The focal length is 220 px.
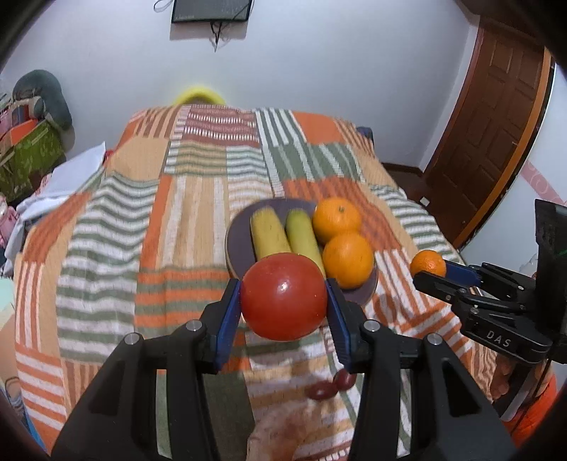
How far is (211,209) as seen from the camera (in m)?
0.304

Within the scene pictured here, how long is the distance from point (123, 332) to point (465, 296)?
29.2cm

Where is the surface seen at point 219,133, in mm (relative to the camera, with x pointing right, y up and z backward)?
(-146, 213, -439)

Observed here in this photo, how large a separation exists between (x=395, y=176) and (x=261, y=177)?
1.811 metres

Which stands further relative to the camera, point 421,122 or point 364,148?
point 421,122

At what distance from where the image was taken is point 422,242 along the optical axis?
0.336m

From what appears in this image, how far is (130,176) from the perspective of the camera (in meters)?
0.293

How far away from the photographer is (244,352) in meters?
0.176

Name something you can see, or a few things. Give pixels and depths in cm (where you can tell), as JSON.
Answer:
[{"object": "wooden door", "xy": [496, 117]}, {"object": "red tomato", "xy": [283, 296], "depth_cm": 9.4}, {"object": "bedspread", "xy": [141, 231], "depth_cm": 23.6}, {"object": "dark plate", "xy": [241, 231], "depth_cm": 25.4}]

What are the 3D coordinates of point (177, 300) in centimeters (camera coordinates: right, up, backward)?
(-10.6, -7.1, -19.0)

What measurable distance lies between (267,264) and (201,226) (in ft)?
0.648

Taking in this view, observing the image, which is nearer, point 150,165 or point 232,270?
point 232,270

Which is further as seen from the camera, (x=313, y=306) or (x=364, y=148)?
(x=364, y=148)

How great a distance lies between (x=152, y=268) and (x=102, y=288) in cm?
6.8

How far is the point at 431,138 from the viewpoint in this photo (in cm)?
167.1

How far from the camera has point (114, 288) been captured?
6.80 inches

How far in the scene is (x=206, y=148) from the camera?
393 mm

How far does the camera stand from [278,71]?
102.0 centimetres
